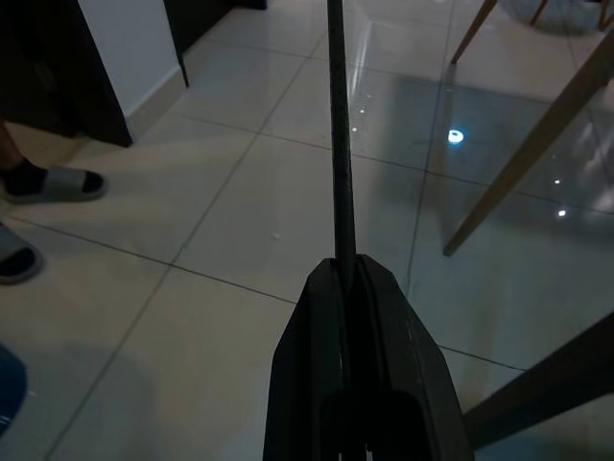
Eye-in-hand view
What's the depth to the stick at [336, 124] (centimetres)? It's 10.9 centimetres away.
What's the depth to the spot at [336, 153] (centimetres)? It's 10.7 centimetres away.
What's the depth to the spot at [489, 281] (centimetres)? It's 86.8 centimetres away.
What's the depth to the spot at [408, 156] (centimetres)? It's 112.5 centimetres away.
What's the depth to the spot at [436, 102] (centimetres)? It's 130.4 centimetres away.
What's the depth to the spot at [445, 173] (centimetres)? It's 108.4 centimetres away.
